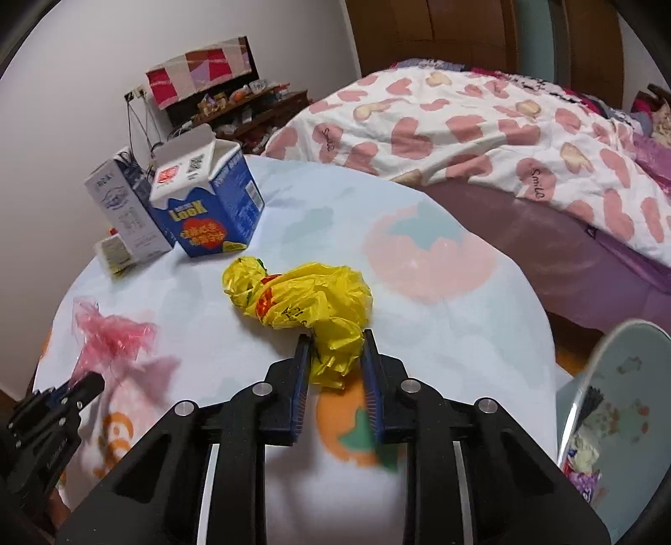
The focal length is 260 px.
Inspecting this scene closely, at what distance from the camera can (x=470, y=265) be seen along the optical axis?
0.14 meters

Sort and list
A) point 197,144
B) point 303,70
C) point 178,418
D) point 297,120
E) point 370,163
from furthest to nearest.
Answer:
point 303,70 → point 297,120 → point 370,163 → point 197,144 → point 178,418

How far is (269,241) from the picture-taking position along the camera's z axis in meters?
0.22

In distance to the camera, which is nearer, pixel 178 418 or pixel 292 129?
pixel 178 418

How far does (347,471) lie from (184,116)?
2.17m

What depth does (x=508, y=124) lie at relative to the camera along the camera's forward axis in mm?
427

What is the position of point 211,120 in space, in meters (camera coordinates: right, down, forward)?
(-0.857, -1.102, 1.461)

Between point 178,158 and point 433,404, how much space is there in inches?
9.72

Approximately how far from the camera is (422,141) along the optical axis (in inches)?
20.95

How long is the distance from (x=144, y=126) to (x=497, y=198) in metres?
2.13

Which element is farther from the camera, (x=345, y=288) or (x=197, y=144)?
(x=197, y=144)

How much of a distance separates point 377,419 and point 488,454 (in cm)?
3.7

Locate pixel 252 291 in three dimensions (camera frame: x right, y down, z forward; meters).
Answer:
(-0.045, 0.010, 0.143)

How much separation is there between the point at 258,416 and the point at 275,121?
7.497ft

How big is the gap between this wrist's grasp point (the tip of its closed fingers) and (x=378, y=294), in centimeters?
4.1

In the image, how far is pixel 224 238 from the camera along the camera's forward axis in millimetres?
215

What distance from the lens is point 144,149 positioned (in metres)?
1.37

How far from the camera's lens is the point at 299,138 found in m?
0.71

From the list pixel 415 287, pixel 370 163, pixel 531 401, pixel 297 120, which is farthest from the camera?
pixel 297 120

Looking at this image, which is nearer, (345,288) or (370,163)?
(345,288)

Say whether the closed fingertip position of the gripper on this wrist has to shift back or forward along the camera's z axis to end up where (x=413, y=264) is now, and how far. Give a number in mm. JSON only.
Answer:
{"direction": "forward", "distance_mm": 25}

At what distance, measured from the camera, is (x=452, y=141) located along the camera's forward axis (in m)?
0.49

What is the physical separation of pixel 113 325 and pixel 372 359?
6.66 inches

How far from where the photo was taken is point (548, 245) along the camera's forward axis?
17.07 inches

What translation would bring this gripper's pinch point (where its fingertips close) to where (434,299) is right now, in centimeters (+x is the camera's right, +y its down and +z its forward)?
(5.6, -2.3, 0.7)

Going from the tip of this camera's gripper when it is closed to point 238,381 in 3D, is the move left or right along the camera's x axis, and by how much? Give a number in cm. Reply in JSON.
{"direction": "left", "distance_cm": 5.7}

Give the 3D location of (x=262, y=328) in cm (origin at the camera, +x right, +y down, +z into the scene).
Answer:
(-4.4, 3.4, 16.1)
